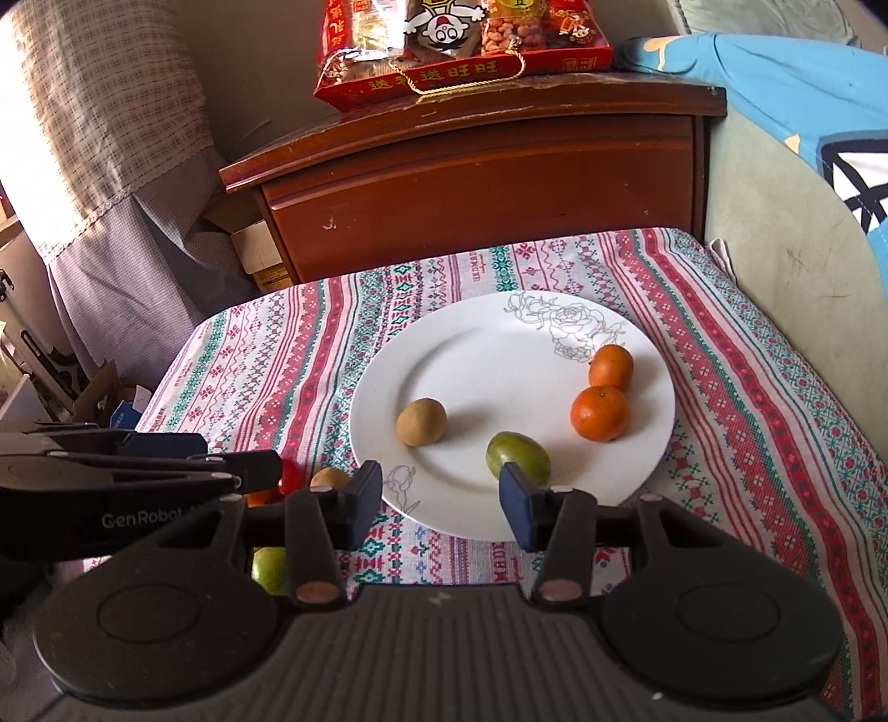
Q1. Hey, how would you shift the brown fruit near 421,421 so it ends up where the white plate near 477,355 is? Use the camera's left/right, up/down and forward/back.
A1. 0.038 metres right, 0.040 metres up, 0.064 metres forward

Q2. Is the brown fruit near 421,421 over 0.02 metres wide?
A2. Yep

